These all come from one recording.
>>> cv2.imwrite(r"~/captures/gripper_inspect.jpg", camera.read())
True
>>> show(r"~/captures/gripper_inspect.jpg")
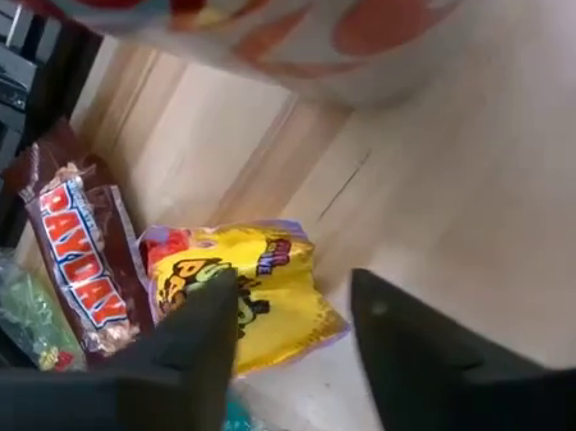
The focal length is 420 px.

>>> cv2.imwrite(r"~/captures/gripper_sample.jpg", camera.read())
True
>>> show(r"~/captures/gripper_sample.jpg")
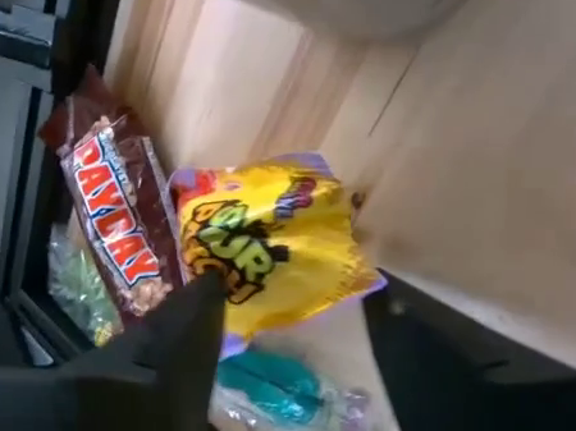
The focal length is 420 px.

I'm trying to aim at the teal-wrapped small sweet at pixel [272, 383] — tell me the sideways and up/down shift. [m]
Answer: 0.006 m to the left and 0.051 m down
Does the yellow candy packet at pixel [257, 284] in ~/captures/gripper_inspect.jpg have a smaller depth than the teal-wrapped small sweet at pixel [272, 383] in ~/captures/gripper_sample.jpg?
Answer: yes
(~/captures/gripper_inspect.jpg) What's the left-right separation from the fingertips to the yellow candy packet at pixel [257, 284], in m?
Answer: 0.011 m to the left
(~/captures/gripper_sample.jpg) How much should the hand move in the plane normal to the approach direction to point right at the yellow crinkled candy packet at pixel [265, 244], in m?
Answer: 0.009 m to the left and 0.014 m up
